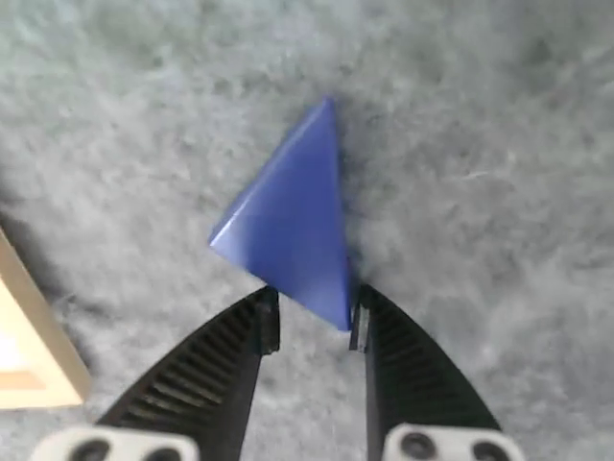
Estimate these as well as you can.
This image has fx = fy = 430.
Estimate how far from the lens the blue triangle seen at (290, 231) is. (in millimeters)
110
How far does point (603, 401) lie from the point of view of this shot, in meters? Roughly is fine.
0.14
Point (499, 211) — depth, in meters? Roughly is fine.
0.11
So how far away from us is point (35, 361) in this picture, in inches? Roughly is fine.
5
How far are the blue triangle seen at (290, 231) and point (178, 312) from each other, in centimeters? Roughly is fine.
5
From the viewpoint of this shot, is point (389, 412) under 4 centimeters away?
No
